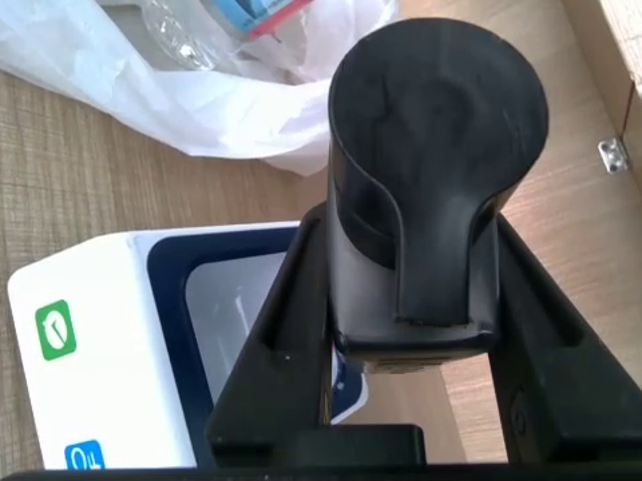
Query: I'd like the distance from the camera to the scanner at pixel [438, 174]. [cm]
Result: 6.4 centimetres
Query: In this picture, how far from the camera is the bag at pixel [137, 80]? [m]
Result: 0.177 metres
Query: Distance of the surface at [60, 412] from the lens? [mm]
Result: 148 millimetres
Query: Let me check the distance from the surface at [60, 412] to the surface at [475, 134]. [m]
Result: 0.154 metres
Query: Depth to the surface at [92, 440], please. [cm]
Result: 14.3 centimetres
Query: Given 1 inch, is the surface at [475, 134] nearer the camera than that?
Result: no
